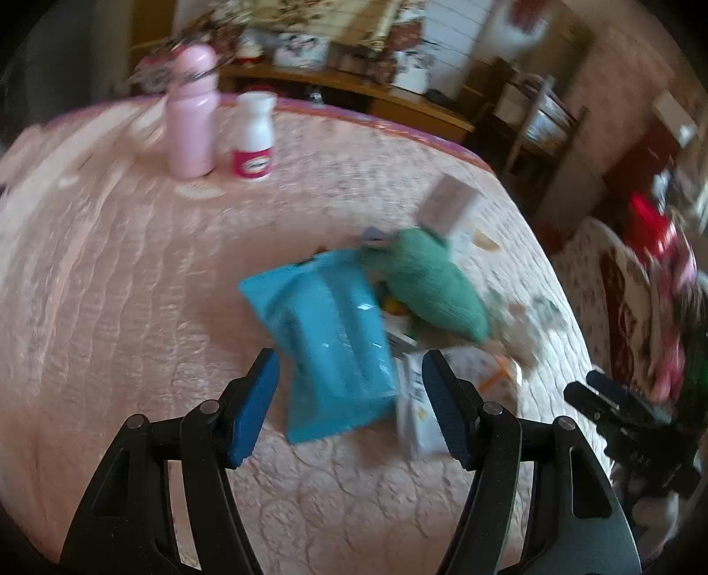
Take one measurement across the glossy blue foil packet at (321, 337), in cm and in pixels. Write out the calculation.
Real size ~ 11.7 cm
Edges: (298, 263), (351, 429)
Size in the image = sqrt((351 - 298)**2 + (429 - 263)**2) = 174 px
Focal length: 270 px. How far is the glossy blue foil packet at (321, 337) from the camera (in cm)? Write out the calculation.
Depth = focal length * real size / size in the image = 270 * 11.7 / 174 = 18.2 cm
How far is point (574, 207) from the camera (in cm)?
120.5
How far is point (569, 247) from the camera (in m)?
0.793
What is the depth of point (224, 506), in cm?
3.9
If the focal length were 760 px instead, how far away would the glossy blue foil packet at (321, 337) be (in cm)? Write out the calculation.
Depth = focal length * real size / size in the image = 760 * 11.7 / 174 = 51.1 cm
